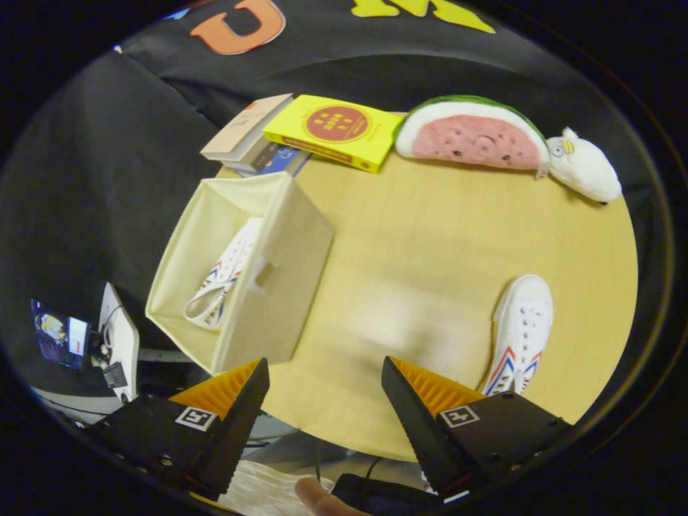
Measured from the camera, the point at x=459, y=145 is 302 mm away.
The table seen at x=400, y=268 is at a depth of 337 mm.
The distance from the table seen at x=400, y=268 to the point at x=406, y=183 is 185 mm.
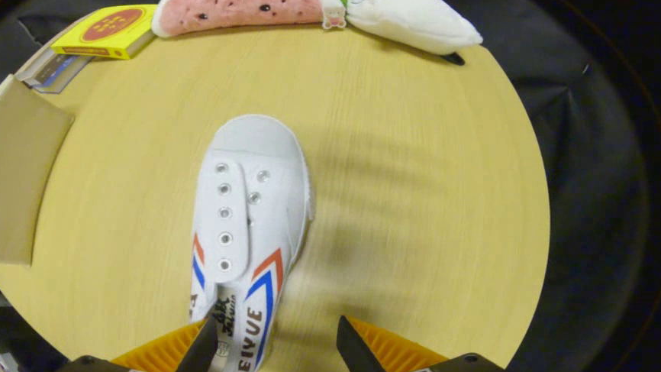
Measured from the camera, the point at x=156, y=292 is 149 mm away.
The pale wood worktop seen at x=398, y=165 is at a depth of 222 mm.
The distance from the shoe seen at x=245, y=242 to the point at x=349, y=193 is 100 mm.
